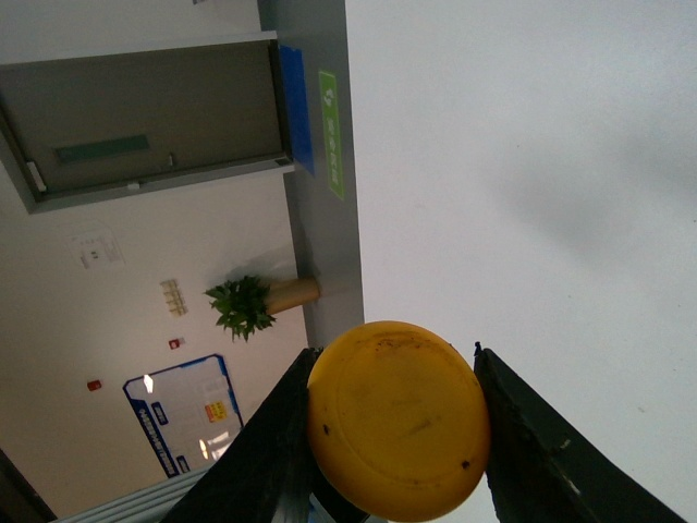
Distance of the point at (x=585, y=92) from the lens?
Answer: That's 17.9 cm.
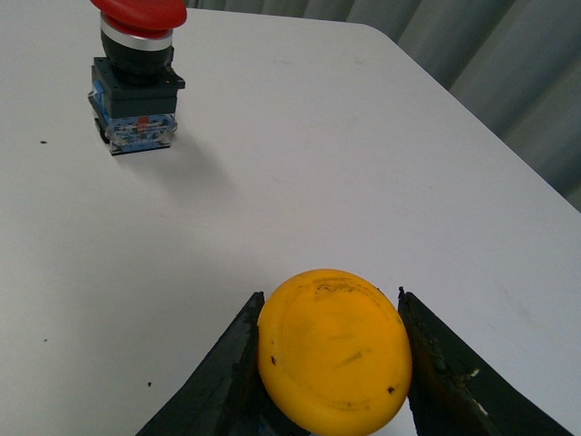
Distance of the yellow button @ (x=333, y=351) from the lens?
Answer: That's 7.6 cm.
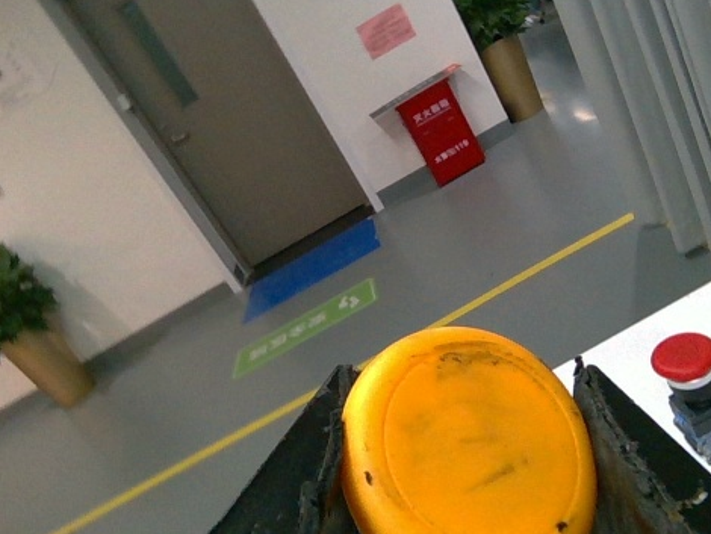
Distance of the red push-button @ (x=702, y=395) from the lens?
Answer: That's 34.1 cm.
